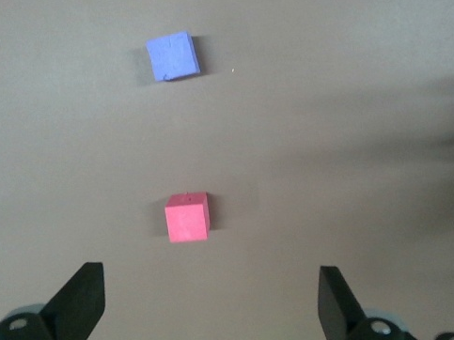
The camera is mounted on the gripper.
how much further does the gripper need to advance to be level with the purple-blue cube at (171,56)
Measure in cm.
37.1 cm

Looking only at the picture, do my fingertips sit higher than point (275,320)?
yes

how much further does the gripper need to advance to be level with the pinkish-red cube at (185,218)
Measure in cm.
39.7 cm

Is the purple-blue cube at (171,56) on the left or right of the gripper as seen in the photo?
left

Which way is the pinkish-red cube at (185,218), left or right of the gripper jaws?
left

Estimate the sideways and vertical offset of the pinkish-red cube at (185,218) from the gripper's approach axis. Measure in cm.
left 6.7 cm, then down 8.1 cm

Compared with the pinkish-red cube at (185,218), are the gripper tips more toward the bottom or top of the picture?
bottom

